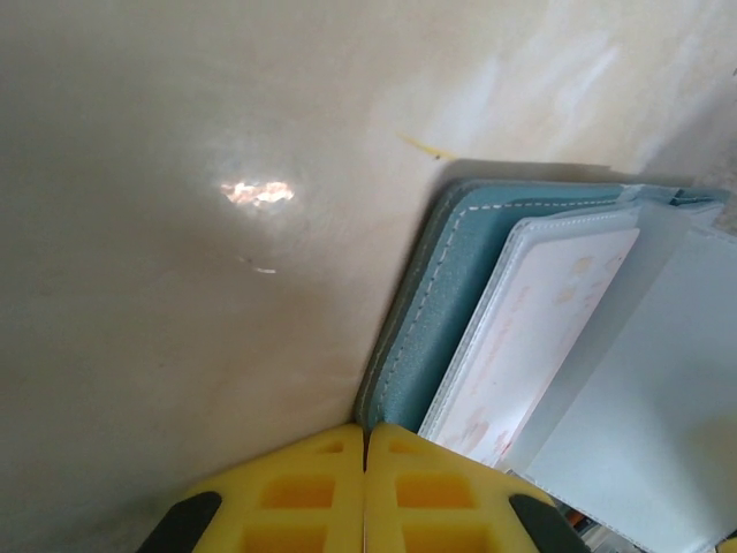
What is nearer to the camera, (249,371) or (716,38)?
(249,371)

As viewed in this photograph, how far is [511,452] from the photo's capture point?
153 mm

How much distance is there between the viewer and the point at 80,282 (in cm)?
4.0

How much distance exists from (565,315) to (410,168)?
69 mm

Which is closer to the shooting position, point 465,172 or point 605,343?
point 465,172

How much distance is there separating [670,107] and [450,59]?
0.262 ft

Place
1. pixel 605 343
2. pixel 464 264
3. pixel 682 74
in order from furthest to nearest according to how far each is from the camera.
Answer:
pixel 605 343
pixel 682 74
pixel 464 264

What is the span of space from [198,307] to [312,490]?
0.126 feet

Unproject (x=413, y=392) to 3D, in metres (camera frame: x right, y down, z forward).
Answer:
(0.010, 0.021, 0.087)

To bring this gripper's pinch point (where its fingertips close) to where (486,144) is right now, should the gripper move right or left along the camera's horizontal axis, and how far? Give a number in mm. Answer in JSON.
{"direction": "right", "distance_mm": 18}

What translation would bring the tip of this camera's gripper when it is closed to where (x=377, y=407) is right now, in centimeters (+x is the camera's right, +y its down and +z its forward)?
(0.2, -1.1, -1.0)

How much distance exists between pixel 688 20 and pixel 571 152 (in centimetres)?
3.3

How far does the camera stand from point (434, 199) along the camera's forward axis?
66 mm

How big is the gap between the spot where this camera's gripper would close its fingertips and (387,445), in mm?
15

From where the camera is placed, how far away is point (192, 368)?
0.180ft

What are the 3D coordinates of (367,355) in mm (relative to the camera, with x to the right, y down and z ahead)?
(1, 13, 80)

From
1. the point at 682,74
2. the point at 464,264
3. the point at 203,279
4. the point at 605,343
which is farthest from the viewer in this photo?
the point at 605,343

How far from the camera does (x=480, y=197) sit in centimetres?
6.6

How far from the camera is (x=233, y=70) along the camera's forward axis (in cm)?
3.8

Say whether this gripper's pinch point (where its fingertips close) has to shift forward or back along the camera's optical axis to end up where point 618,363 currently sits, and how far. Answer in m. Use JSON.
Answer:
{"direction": "forward", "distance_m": 0.032}

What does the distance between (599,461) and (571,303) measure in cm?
6.2

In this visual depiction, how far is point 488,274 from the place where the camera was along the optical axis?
7.8cm

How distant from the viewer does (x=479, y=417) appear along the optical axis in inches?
4.25

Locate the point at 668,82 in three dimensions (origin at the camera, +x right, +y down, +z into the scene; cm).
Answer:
(6.5, -4.2, 9.4)

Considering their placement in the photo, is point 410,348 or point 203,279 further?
point 410,348

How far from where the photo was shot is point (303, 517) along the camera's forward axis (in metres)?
0.058
